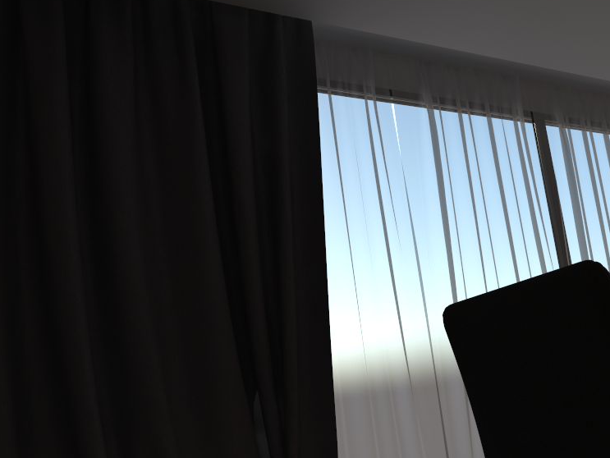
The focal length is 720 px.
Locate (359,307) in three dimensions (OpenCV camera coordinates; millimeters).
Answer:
(265, 385, 3553)

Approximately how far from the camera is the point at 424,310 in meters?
3.68

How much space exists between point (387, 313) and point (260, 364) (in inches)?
31.7

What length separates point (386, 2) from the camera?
3152 mm

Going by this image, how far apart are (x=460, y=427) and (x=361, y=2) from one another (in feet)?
6.90

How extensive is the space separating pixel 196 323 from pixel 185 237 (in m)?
0.35

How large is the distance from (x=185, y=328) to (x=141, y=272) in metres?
0.29

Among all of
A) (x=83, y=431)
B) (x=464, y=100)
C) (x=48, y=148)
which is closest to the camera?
(x=83, y=431)

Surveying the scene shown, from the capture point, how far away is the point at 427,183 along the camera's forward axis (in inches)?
155

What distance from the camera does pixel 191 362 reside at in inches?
116

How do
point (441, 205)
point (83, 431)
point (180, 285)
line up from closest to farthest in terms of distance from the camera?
1. point (83, 431)
2. point (180, 285)
3. point (441, 205)

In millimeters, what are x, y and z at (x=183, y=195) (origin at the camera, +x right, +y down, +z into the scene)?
(-483, -134, 3061)

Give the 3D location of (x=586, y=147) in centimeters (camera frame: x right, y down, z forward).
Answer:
(186, -55, 458)

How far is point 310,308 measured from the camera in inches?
128

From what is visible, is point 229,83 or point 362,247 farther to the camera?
point 362,247

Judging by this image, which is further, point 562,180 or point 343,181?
point 562,180

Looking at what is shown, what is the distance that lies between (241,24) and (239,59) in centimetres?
18

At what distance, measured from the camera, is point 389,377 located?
3.51 m

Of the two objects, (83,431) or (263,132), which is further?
(263,132)

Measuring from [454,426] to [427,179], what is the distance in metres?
1.33

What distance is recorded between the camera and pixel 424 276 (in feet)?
12.2

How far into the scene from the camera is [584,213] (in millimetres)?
4440

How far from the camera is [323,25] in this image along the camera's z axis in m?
3.68
